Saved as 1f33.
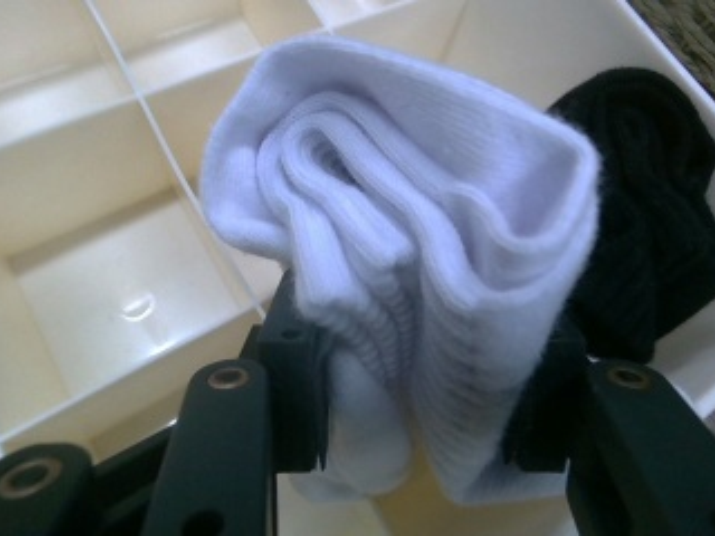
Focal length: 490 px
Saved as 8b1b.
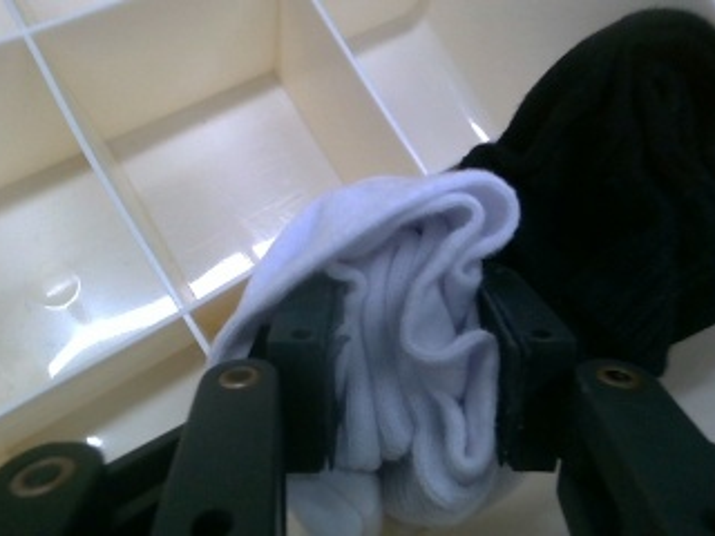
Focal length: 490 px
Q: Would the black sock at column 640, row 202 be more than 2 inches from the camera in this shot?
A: Yes.
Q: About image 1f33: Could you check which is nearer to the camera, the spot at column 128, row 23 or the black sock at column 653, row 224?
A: The black sock at column 653, row 224.
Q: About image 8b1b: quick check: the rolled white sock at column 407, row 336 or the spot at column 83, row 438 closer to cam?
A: The rolled white sock at column 407, row 336.
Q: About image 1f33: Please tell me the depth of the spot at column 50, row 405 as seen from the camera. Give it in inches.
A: 4.9 inches.
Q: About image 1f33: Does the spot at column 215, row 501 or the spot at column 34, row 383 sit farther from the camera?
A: The spot at column 34, row 383.
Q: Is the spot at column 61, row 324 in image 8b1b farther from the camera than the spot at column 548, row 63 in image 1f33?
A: No.
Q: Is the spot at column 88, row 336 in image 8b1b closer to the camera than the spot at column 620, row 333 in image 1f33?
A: No.
